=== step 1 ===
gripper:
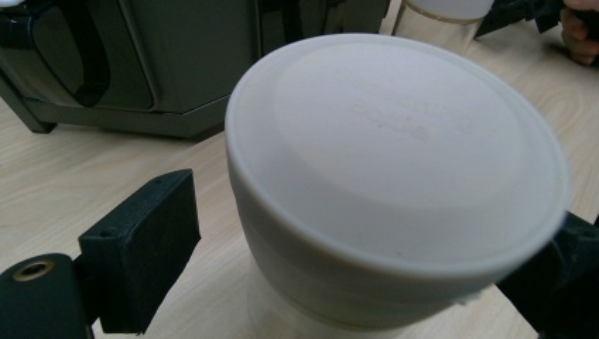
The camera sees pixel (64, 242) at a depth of 15.9 cm.
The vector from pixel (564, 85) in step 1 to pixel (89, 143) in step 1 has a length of 41.7 cm.
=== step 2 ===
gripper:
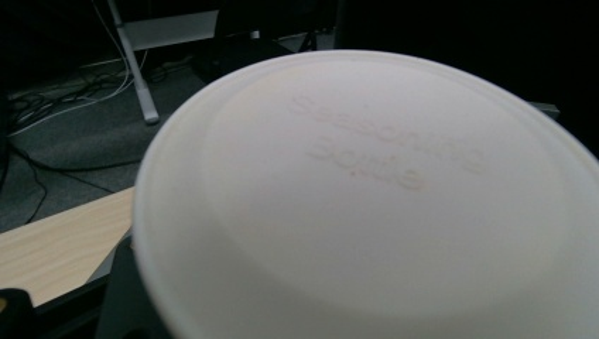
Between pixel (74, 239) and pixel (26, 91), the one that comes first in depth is pixel (74, 239).
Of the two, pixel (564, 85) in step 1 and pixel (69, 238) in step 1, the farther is pixel (564, 85) in step 1.
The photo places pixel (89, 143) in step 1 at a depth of 20.3 cm.
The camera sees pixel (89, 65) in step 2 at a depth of 227.3 cm.
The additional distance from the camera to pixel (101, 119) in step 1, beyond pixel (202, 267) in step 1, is 4.8 cm.
